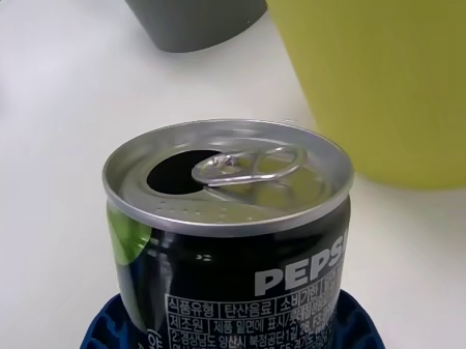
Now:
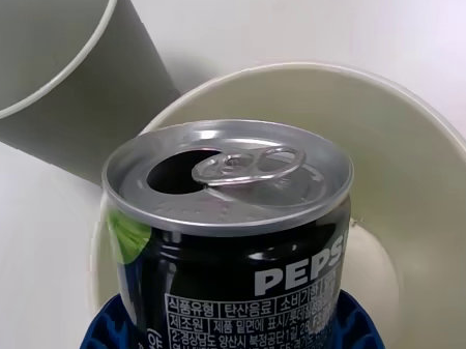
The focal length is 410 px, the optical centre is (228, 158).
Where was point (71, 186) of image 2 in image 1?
[138, 54]
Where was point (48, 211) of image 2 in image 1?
[107, 74]
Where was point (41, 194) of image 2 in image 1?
[105, 64]
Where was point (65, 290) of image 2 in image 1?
[107, 131]
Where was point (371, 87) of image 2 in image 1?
out of view
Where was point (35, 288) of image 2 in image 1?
[75, 131]
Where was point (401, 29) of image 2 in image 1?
out of view
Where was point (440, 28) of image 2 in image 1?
out of view
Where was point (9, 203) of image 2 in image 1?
[70, 74]
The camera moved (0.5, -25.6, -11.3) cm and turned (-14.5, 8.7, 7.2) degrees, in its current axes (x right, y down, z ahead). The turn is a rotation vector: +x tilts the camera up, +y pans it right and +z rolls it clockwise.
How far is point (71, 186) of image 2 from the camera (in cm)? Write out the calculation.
Match in image 1: (138, 54)
Lens distortion: small
Without the rotation = (138, 54) rotated by (14.5, -8.7, -7.2) degrees = (35, -57)
Shift in y = -57 - 186 = -243 px
Pixels from centre = -57 - 158 = -215 px
Depth = (focal length * move down - pixels from centre * move ahead) / shift = (410 * (-25.6) - (-215) * (-11.3)) / (-243) = (-10496 - 2429.5) / (-243) = -12925.5 / (-243) = 53.2 cm
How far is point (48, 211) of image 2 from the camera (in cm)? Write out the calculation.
Match in image 1: (107, 74)
Lens distortion: small
Without the rotation = (107, 74) rotated by (14.5, -8.7, -7.2) degrees = (2, -29)
Shift in y = -29 - 211 = -240 px
Pixels from centre = -29 - 158 = -187 px
Depth = (focal length * move down - pixels from centre * move ahead) / shift = (410 * (-25.6) - (-187) * (-11.3)) / (-240) = (-10496 - 2113.1) / (-240) = -12609.1 / (-240) = 52.5 cm
